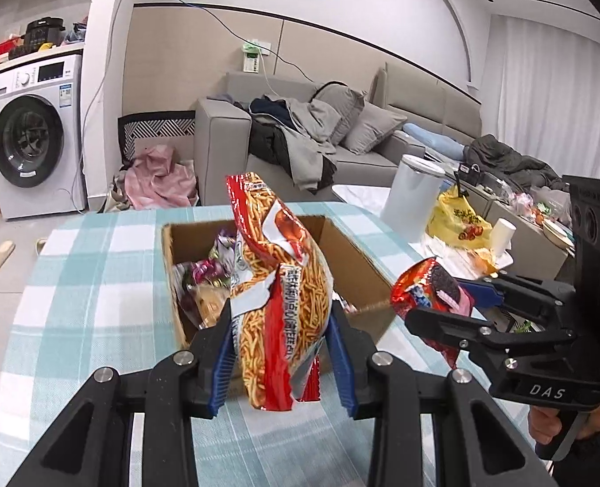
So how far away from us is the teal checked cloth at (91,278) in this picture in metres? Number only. 0.4
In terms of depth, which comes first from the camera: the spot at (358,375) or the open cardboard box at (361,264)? spot at (358,375)
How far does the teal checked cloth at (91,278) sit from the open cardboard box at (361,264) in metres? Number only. 0.4
